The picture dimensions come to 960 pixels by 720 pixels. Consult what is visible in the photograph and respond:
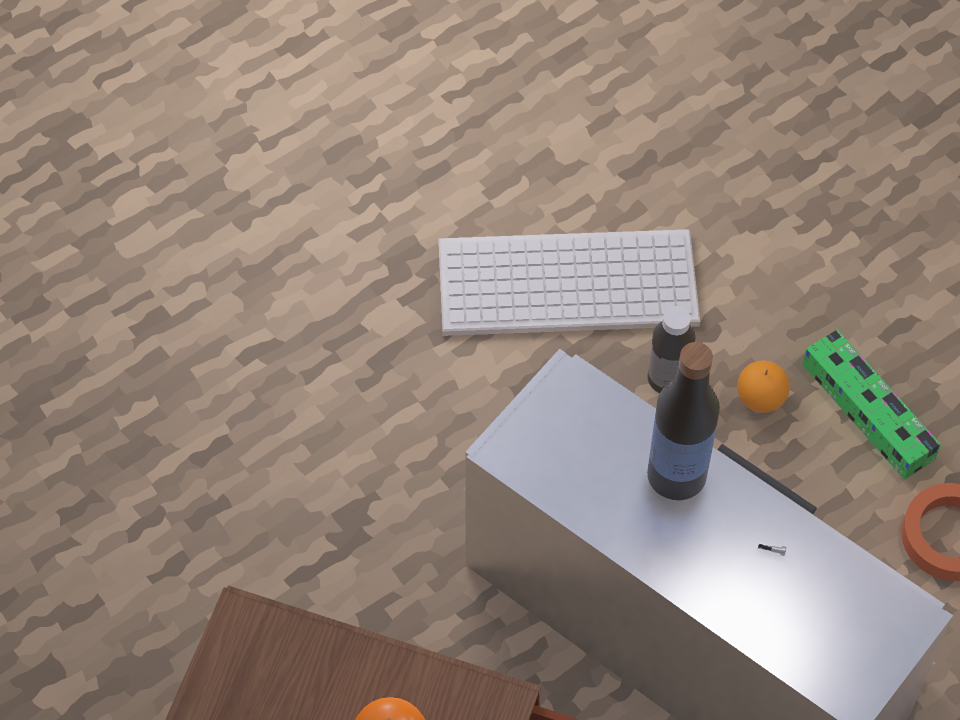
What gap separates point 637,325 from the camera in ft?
8.819

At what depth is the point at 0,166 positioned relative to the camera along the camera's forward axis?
2811 mm

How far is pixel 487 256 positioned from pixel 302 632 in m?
0.678

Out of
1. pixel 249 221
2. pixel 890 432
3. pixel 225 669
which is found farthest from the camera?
pixel 249 221

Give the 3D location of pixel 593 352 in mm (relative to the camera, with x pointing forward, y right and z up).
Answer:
(2680, 132, 9)

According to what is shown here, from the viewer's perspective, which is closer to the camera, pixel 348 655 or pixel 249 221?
pixel 348 655

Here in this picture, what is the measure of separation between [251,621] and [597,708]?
0.444m

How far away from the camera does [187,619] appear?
2.505m

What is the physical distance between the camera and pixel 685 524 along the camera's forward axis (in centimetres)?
228.2

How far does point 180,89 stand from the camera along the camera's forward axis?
113.08 inches

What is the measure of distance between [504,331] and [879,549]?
0.499 m

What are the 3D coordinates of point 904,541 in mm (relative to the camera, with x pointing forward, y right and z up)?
(2548, 470, -201)

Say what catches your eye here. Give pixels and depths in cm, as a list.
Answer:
- bottle (668,346): 256.7 cm
- box (871,404): 260.2 cm

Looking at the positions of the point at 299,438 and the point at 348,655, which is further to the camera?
the point at 299,438

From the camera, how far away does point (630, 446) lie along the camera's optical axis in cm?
232.7

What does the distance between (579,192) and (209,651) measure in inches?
33.97

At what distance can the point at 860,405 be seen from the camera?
2602 mm

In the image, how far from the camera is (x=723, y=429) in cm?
262.8
